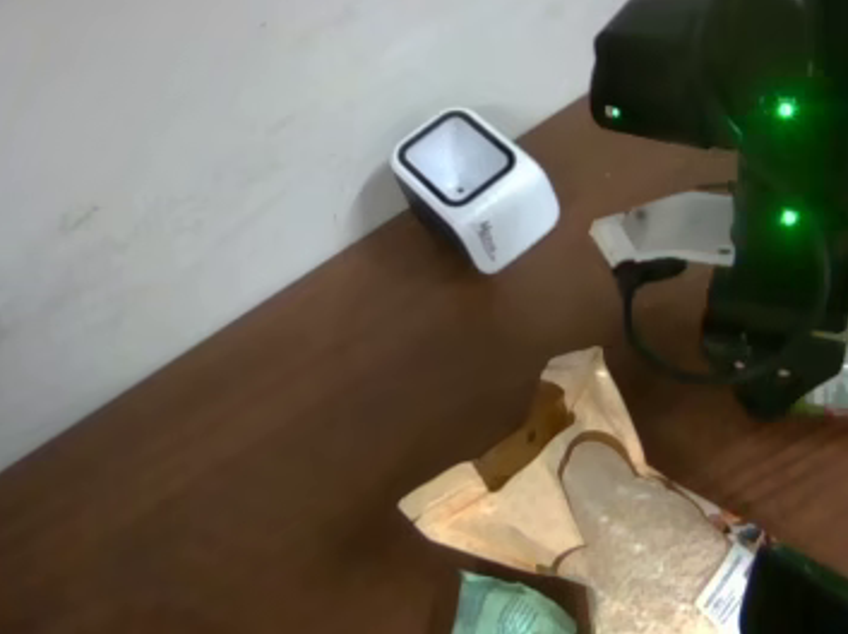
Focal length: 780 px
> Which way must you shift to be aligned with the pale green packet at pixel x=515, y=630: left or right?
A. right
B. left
A
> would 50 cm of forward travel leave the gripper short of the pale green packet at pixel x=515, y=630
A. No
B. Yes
A
